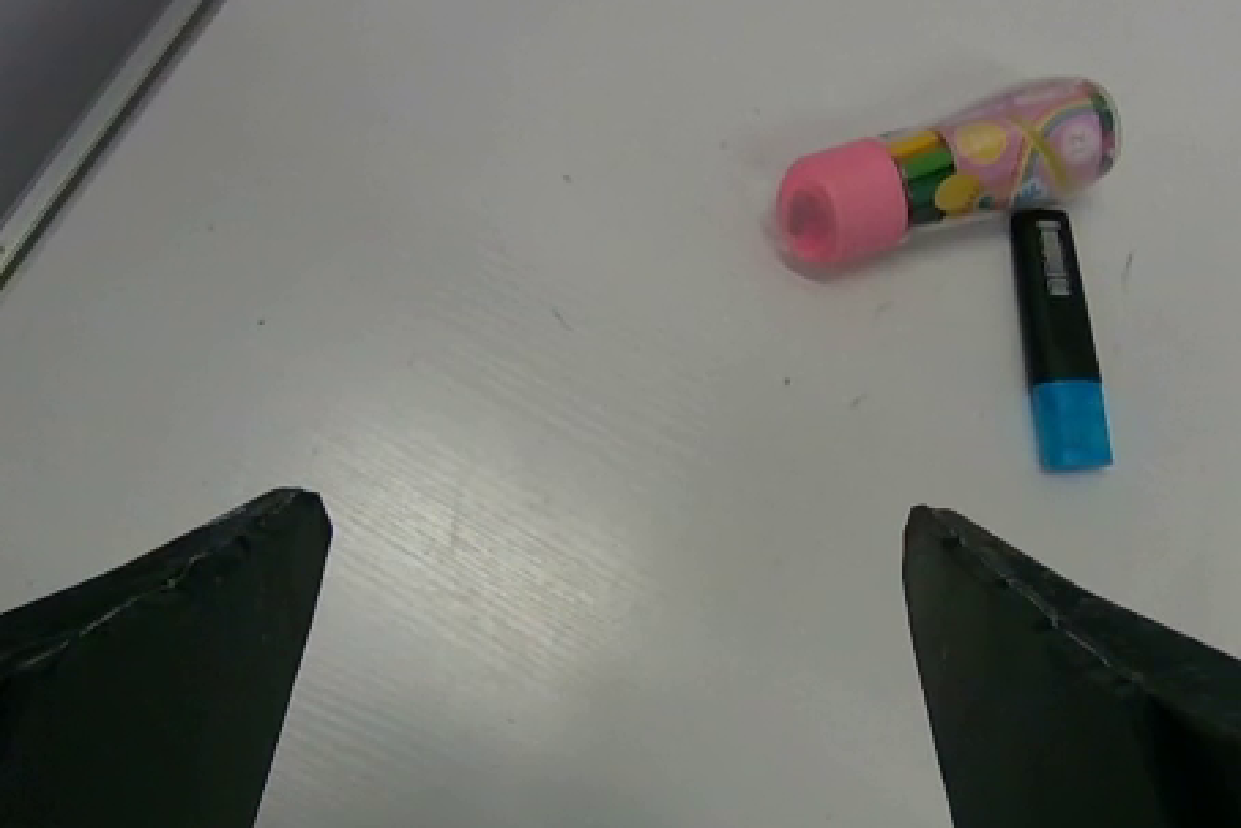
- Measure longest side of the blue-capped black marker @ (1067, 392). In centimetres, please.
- about 10.3 centimetres
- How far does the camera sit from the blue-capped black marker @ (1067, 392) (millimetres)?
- about 405 millimetres
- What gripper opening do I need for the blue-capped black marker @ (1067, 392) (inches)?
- about 1.0 inches
